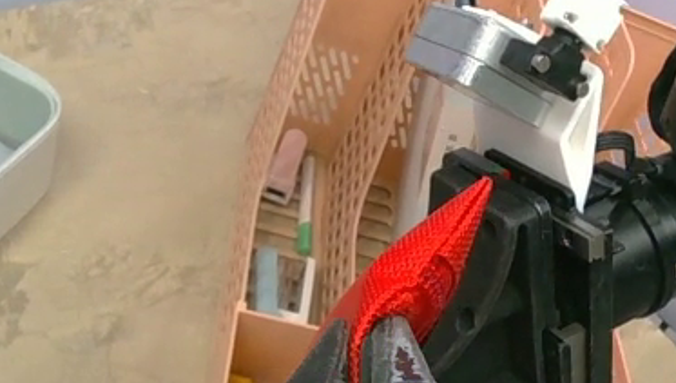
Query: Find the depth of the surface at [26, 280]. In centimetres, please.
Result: roughly 59.4 cm
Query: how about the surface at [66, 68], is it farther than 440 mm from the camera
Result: yes
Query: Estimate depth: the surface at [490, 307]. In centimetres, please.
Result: roughly 25.6 cm
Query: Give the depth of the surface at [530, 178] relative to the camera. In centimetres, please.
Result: roughly 26.6 cm
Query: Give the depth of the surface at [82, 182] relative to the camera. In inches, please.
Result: roughly 26.5 in
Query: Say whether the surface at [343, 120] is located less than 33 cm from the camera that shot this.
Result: no
